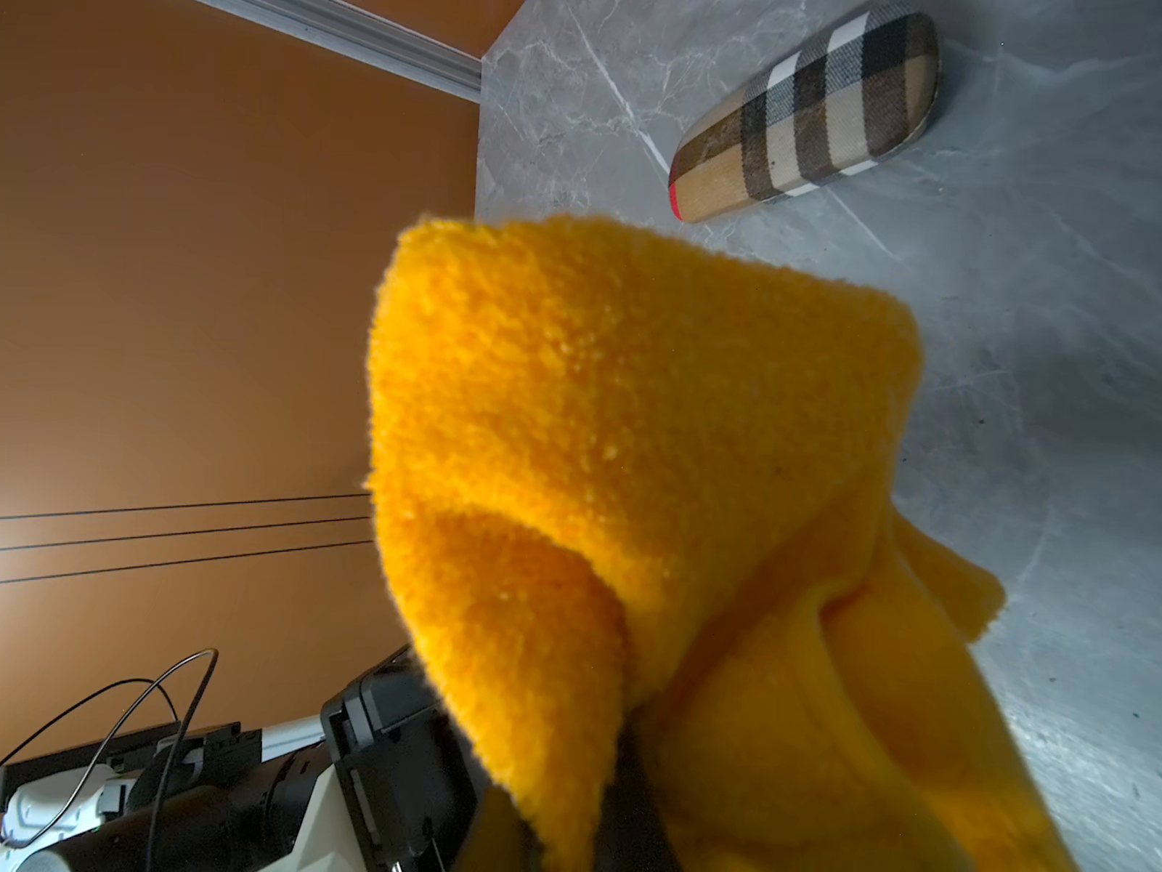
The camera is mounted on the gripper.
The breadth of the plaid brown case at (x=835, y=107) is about 6.6 centimeters.
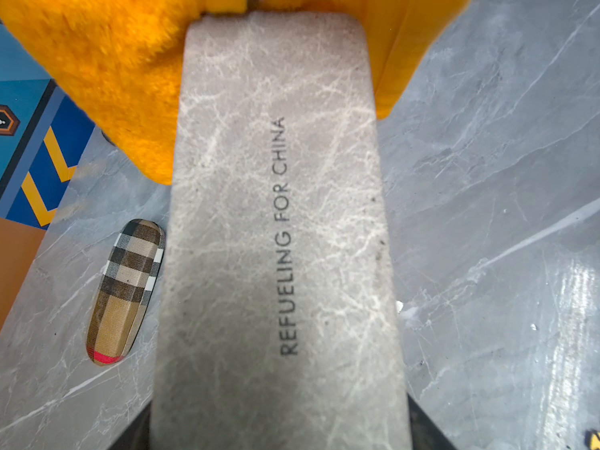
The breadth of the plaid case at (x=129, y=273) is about 5.7 centimeters.
